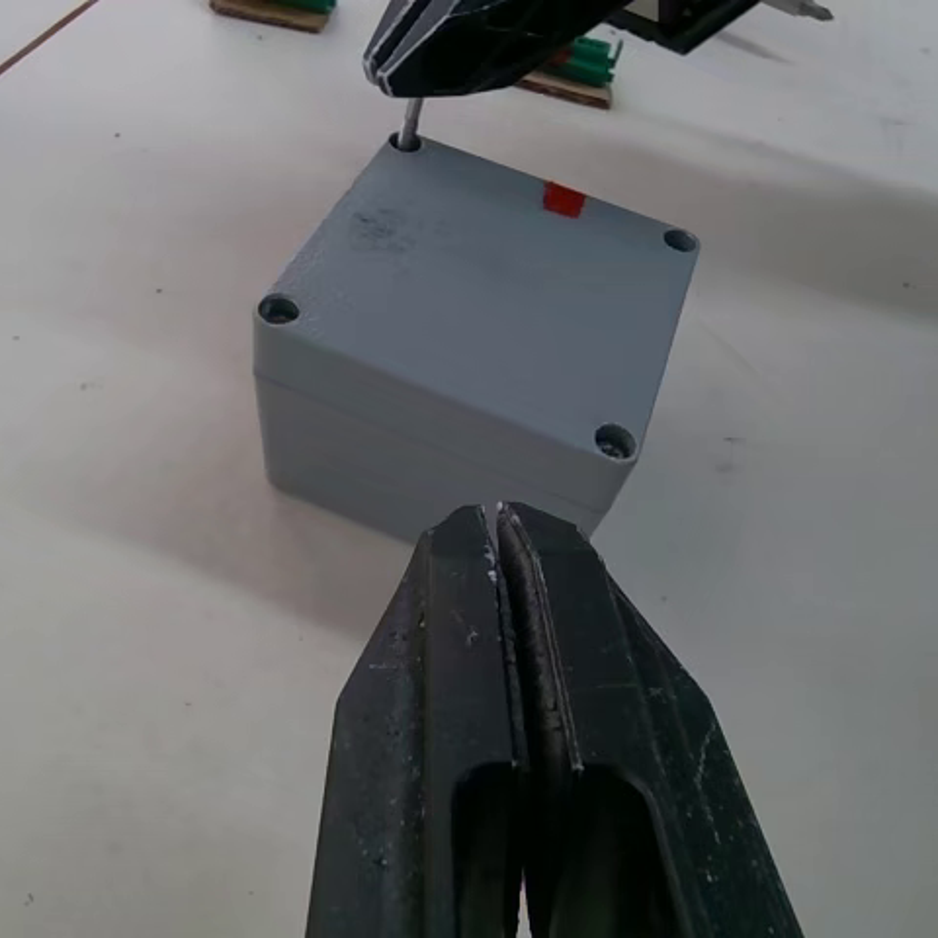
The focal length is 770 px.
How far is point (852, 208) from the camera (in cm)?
28.8
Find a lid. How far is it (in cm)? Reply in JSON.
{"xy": [477, 292], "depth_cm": 15.1}
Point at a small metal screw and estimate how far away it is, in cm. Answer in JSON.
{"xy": [411, 133], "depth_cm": 17.4}
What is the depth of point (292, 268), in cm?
14.8
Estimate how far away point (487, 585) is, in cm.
7.4
